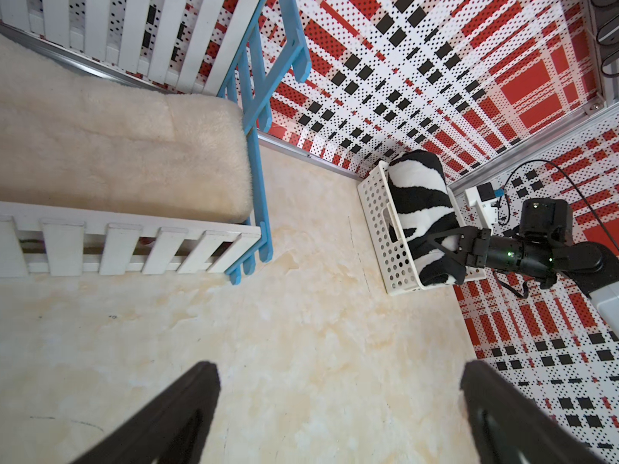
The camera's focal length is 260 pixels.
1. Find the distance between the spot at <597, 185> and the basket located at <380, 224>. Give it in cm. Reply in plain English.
The Euclidean distance from the spot at <597, 185> to the basket located at <380, 224> measures 49 cm.
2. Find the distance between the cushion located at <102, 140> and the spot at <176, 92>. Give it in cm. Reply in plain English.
The Euclidean distance from the cushion located at <102, 140> to the spot at <176, 92> measures 20 cm.
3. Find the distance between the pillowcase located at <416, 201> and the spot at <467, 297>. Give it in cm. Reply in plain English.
The Euclidean distance from the pillowcase located at <416, 201> to the spot at <467, 297> measures 41 cm.
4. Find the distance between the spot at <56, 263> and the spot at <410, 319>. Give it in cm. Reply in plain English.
The Euclidean distance from the spot at <56, 263> to the spot at <410, 319> measures 52 cm.
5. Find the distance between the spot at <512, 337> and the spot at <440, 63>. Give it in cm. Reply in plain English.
The Euclidean distance from the spot at <512, 337> to the spot at <440, 63> measures 63 cm.
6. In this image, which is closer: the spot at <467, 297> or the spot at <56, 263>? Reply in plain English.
Weighing the spot at <467, 297> against the spot at <56, 263> for camera distance, the nearer is the spot at <56, 263>.
